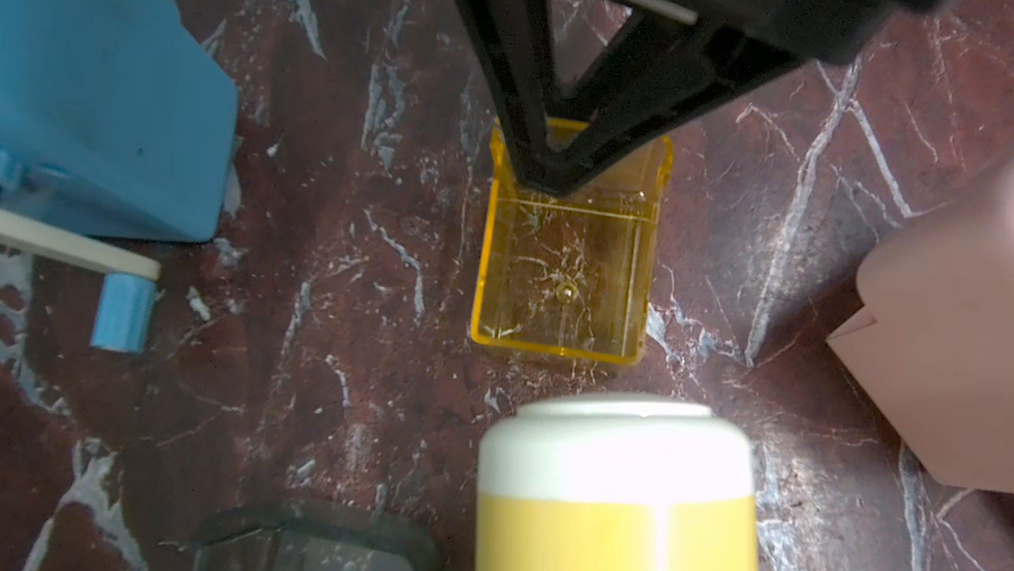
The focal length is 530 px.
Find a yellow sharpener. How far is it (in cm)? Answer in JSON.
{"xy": [569, 251], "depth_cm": 16.8}
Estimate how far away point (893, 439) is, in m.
0.161
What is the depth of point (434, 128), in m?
0.174
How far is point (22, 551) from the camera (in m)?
0.149
